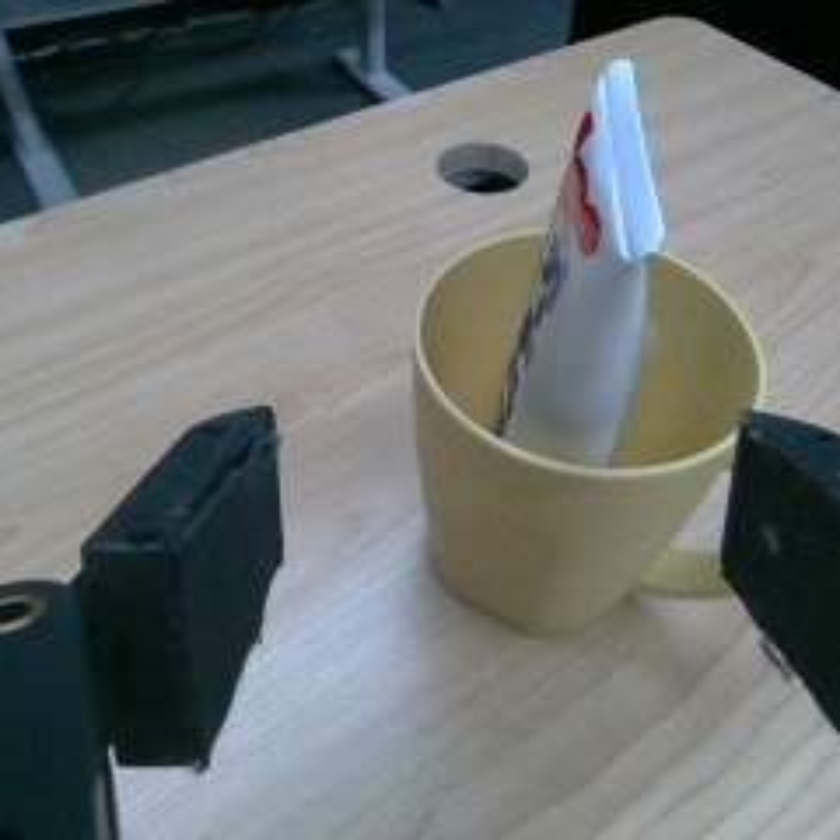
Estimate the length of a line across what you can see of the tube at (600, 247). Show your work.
Real size ≈ 7.6 cm
Endpoints: (552, 455), (636, 94)
Size in the image = √((636 − 552)² + (455 − 94)²) = 371 px
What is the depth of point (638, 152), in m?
0.132
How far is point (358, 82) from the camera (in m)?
1.755
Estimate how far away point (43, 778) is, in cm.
4.8
